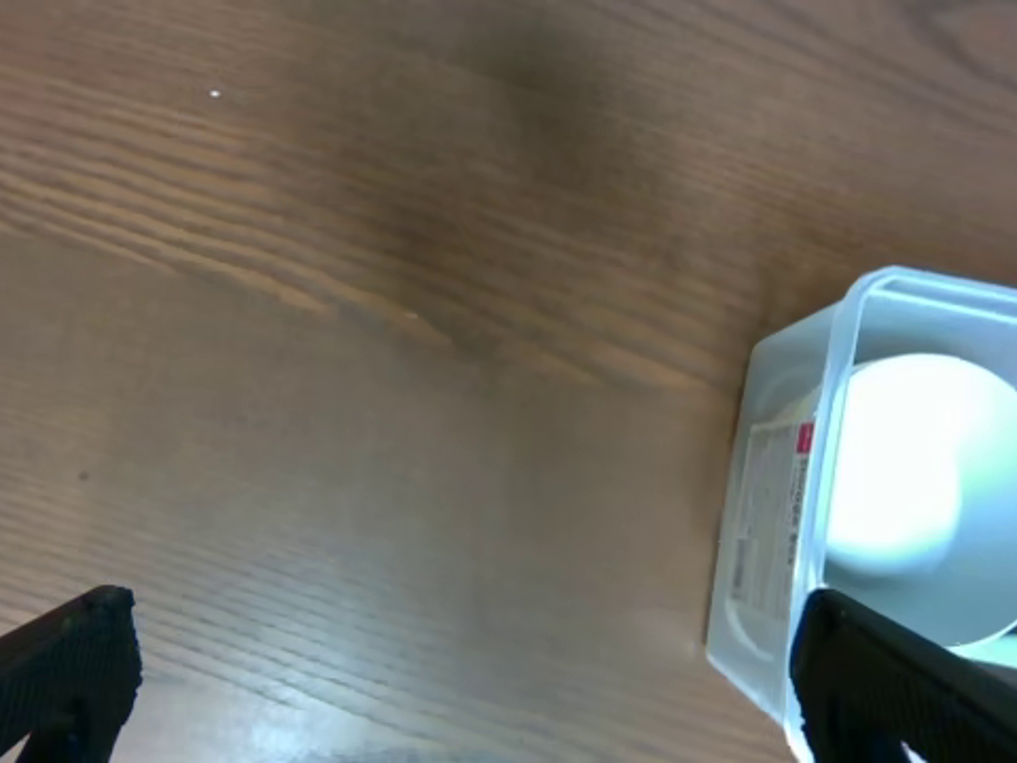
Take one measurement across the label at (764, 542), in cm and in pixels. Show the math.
Real span ≈ 7.7 cm
Edges: (755, 609), (781, 425)
Apparent span = √((781 − 755)² + (609 − 425)²) = 186 px
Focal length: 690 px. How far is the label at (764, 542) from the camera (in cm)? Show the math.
Distance from the camera = focal length × real span ÷ apparent span = 690 × 7.7 ÷ 186 = 28.6 cm
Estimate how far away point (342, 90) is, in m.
0.346
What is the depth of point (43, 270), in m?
0.325
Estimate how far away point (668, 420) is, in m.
0.339
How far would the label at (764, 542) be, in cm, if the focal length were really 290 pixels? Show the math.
Distance from the camera = focal length × real span ÷ apparent span = 290 × 7.7 ÷ 186 = 12.0 cm
